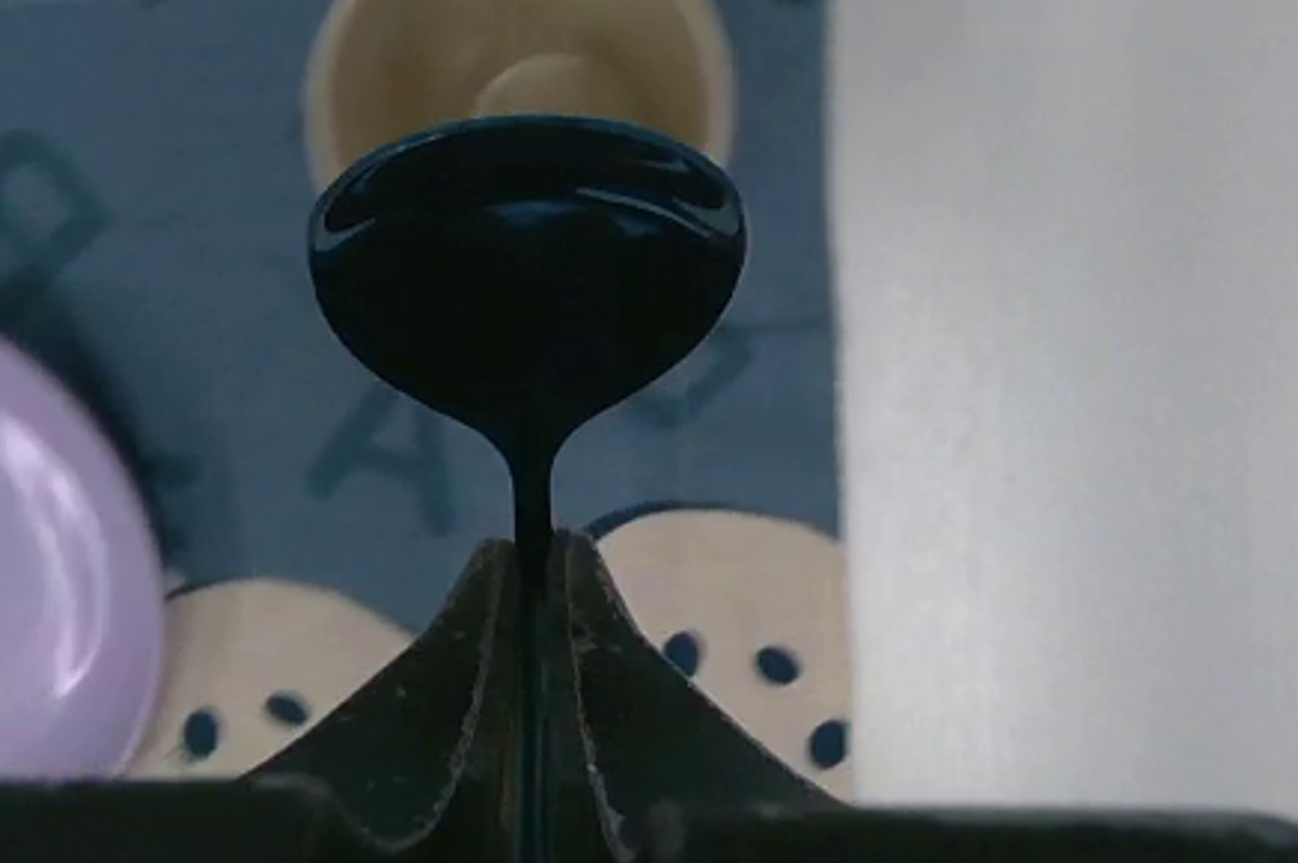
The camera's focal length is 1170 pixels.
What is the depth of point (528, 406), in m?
0.14
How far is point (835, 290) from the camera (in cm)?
36.9
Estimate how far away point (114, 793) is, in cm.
3.3
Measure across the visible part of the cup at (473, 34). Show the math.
True span ≈ 8.5 cm
Edges: (313, 45), (720, 18)
Apparent span = √((720 − 313)² + (45 − 18)²) = 408 px
